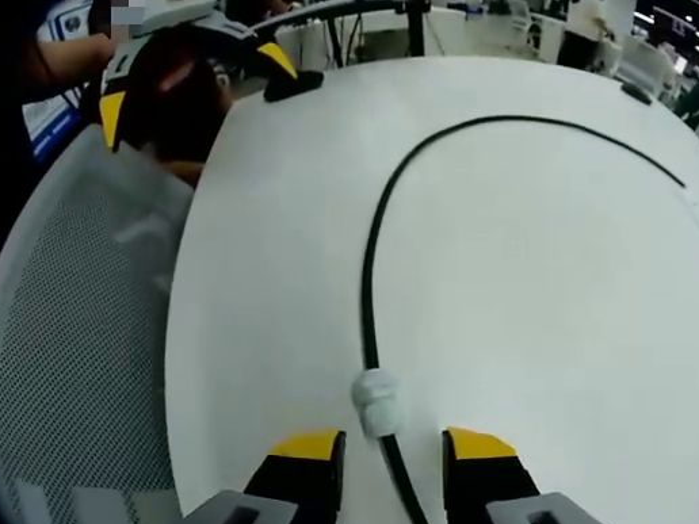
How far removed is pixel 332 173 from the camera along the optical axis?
0.829 feet

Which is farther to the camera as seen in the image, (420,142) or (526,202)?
(420,142)

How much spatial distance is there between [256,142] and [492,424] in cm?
36.7

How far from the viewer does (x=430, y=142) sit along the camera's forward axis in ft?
0.840

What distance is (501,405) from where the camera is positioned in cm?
12.1

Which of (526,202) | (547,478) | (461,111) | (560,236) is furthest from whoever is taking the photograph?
(461,111)

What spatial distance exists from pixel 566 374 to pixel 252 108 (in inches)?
20.53

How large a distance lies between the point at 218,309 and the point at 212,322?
0.011 m

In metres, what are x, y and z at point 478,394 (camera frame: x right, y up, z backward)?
(0.067, -0.069, -0.128)

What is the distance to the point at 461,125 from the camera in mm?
271

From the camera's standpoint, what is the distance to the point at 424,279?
174 millimetres

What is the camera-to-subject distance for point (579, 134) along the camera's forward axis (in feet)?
0.820

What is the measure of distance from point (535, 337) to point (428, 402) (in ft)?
0.244

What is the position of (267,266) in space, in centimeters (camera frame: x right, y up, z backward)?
(-6.0, -0.2, -20.4)

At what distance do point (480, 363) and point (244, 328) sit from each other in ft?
0.485

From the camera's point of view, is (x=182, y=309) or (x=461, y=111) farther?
(x=461, y=111)

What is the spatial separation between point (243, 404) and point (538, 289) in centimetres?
19.8

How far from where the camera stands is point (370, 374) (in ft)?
0.466

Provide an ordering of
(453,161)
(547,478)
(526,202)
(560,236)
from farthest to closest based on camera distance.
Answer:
(453,161), (526,202), (560,236), (547,478)

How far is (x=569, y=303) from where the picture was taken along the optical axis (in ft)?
0.469

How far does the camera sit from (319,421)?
136mm

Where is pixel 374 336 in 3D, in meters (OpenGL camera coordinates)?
(0.014, -0.042, -0.156)

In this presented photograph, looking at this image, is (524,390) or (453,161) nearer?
(524,390)
